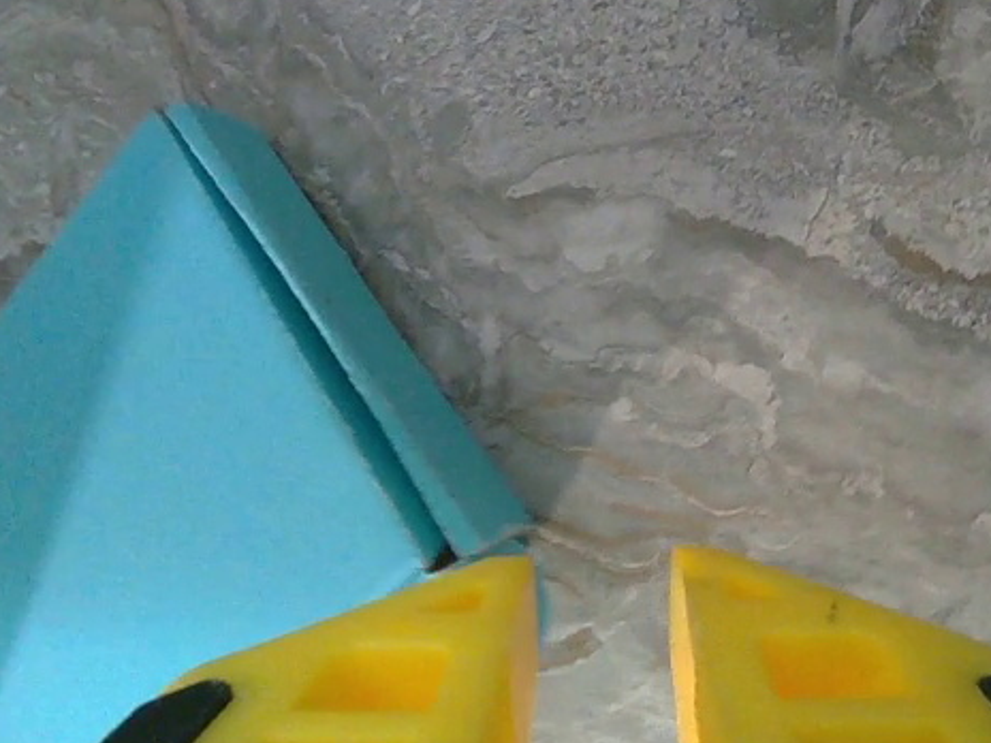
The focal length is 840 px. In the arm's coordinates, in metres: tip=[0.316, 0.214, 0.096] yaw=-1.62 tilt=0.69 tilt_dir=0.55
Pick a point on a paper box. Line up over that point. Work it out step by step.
Paper box: at (146, 492)
Spot straight below the gripper: (773, 494)
Offset right in the picture ≈ -0.137 m
Offset up in the picture ≈ -0.002 m
Picture right, in the arm's axes = (cos(yaw), sin(yaw)) = (cos(-1.62), sin(-1.62)) = (-0.049, -0.999)
Picture up, in the arm's axes = (-sin(yaw), cos(yaw)) = (0.999, -0.049)
Move = offset right × picture right + offset up × picture up = -0.137 × (-0.049, -0.999) + (-0.002) × (0.999, -0.049) = (0.005, 0.137) m
New position = tip + move = (0.316, 0.214) + (0.005, 0.137) = (0.321, 0.351) m
Length of the move = √(0.005² + 0.137²) = 0.137 m
Lined up already (within 0.02 m)? 0.137 ≥ 0.02, so no
